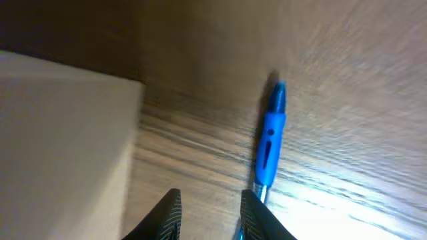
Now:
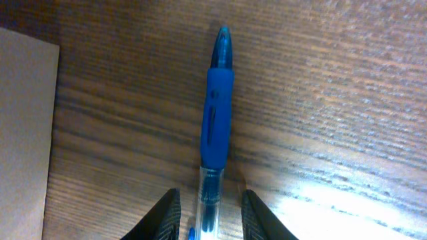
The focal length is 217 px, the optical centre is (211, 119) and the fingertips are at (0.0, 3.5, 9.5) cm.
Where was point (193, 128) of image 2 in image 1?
[247, 152]
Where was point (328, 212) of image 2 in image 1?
[343, 218]
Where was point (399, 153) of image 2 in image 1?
[405, 180]
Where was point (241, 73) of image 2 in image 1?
[289, 114]
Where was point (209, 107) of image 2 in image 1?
[266, 141]
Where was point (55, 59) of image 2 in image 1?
[139, 92]
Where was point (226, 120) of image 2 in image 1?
[278, 151]
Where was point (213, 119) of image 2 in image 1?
[268, 150]
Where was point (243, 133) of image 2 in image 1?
[287, 157]
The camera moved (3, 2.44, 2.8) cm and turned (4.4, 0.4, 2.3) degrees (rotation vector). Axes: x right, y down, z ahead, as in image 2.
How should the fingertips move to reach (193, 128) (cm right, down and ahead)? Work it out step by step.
Match in image 1: (247, 152)
Lens distortion: small
With the camera's turn undone = (247, 152) rotated by (-4.4, -0.4, -2.3) degrees = (248, 168)
Shift in x = 248 - 193 = 55 px
Pixels from centre = 248 - 211 = 37 px
Depth = (focal length * move right - pixels from centre * move ahead) / shift = (217 * 3 - 37 * 2.8) / 55 = (651 - 103.6) / 55 = 547.4 / 55 = 10.0 cm
Right of the camera = (x - centre x) * depth / focal length = (193 - 211) * 10.0 / 217 = -0.8 cm
Down from the camera = (y - centre y) * depth / focal length = (128 - 119) * 10.0 / 217 = 0.4 cm
From the fingertips = (right, down, depth) - fingertips = (-0.8, 0.4, 10.0) - (0.0, 3.5, 9.5) = (-0.8, -3.1, 0.5) cm
Is that point where the fingertips would close? no
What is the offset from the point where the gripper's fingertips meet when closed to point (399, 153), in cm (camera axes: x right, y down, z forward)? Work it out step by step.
Match in image 1: (405, 180)
Lens distortion: small
With the camera's turn undone = (405, 180) rotated by (-4.4, -0.4, -2.3) degrees = (409, 190)
Shift in y = 190 - 153 = 37 px
Pixels from centre = 190 - 119 = 71 px
Depth = (focal length * move down - pixels from centre * move ahead) / shift = (217 * 2.44 - 71 * 2.8) / 37 = (529.48 - 198.8) / 37 = 330.68 / 37 = 8.9 cm
Right of the camera = (x - centre x) * depth / focal length = (399 - 211) * 8.9 / 217 = 7.7 cm
Down from the camera = (y - centre y) * depth / focal length = (153 - 119) * 8.9 / 217 = 1.4 cm
From the fingertips = (right, down, depth) - fingertips = (7.7, 1.4, 8.9) - (0.0, 3.5, 9.5) = (7.7, -2.1, -0.6) cm
Is that point where the fingertips would close? no
